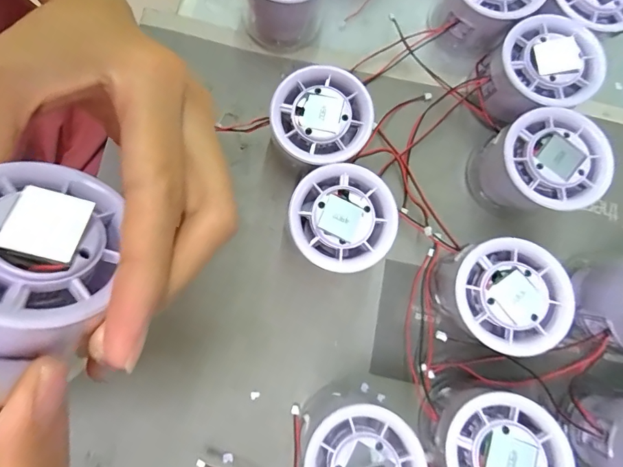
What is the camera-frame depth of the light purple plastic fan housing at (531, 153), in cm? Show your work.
Edges: (469, 162), (614, 161)
Actual size across the view ≈ 8.9 cm
Size in the image = √((614 − 469)² + (162 − 161)²) = 145 px
Focal length ≈ 420 px
Depth = focal length × actual size / size in the image = 420 × 8.9 / 145 = 25.8 cm
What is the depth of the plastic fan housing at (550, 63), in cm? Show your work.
Edges: (481, 88), (606, 57)
Actual size across the view ≈ 8.2 cm
Size in the image = √((606 − 481)² + (88 − 57)²) = 129 px
Depth = focal length × actual size / size in the image = 420 × 8.2 / 129 = 26.7 cm
